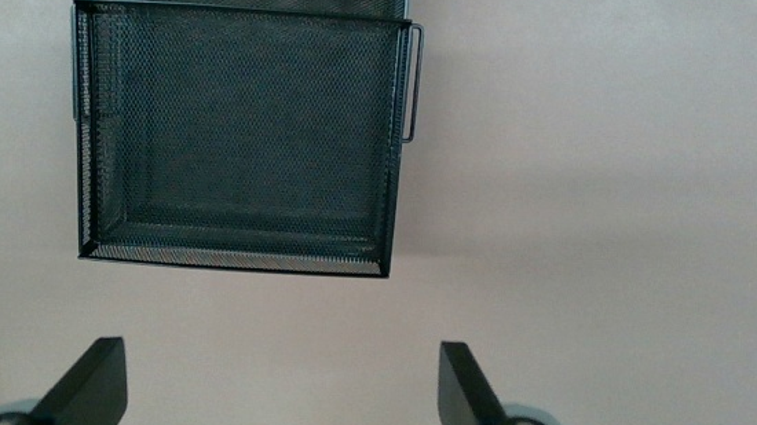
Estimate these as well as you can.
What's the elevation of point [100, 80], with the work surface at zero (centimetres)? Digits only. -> 11.4
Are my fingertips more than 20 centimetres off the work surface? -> yes
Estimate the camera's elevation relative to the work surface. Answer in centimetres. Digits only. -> 55.0
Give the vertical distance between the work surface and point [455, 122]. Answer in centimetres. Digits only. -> 0.0
